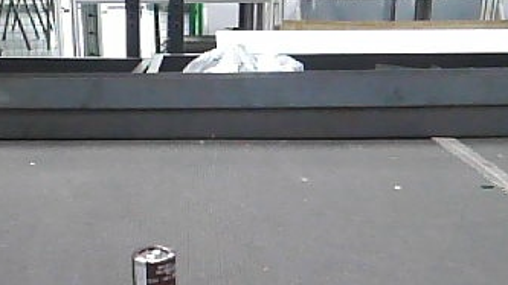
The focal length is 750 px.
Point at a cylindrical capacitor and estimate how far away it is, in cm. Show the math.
Location: (154, 262)
Opposite edges: (135, 282), (174, 281)
Size in pixels = sqrt((174 - 135)**2 + (282 - 281)**2) = 39 px
Real size ~ 2.6 cm
Depth = focal length * real size / size in pixels = 750 * 2.6 / 39 = 50.0 cm
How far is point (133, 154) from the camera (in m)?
0.875
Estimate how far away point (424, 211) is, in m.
0.675
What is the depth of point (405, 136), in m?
0.973
